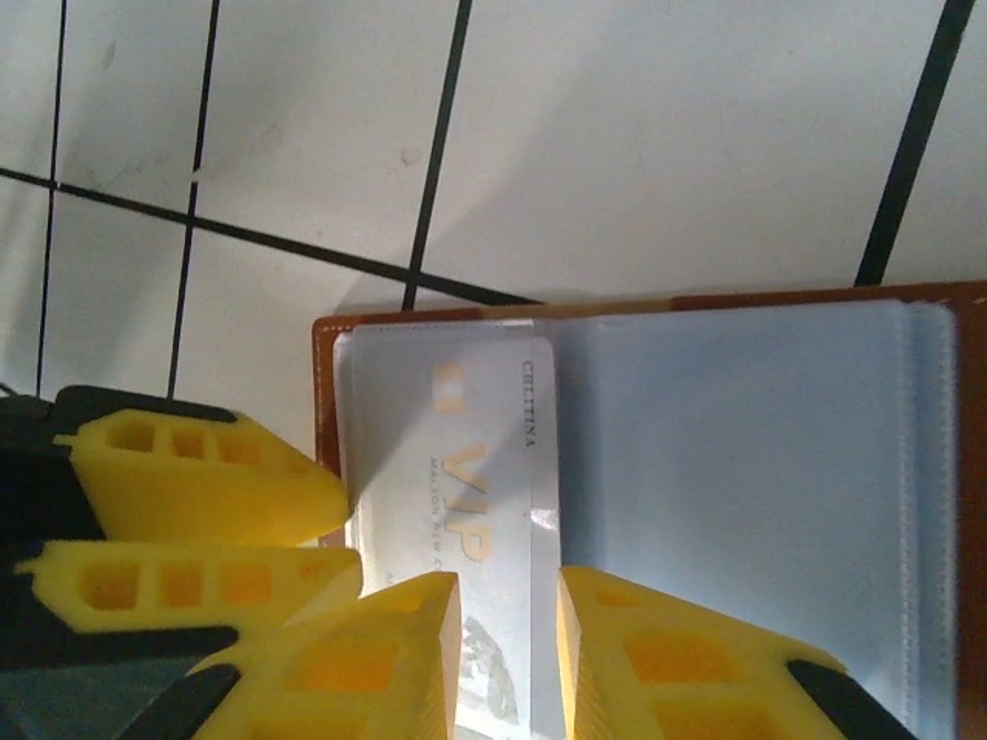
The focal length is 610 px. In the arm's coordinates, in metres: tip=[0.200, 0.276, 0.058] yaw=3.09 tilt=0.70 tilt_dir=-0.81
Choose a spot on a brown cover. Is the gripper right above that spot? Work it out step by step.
Brown cover: pixel (327, 386)
Spot straight below the gripper: (604, 539)
Offset right in the image ≈ -0.080 m
Offset up in the image ≈ 0.033 m
Image right, in the arm's axes = (cos(yaw), sin(yaw)) = (cos(3.09), sin(3.09)) = (-0.999, 0.052)
Image up, in the arm's axes = (-sin(yaw), cos(yaw)) = (-0.052, -0.999)
Move = offset right * image right + offset up * image up = -0.080 * (-0.999, 0.052) + 0.033 * (-0.052, -0.999) = (0.078, -0.037) m
Target = tip + move = (0.200, 0.276) + (0.078, -0.037) = (0.278, 0.239) m
Length of the move = sqrt(0.078^2 + (-0.037)^2) = 0.086 m
Lined up (within 0.02 m)? 0.086 >= 0.02, so no
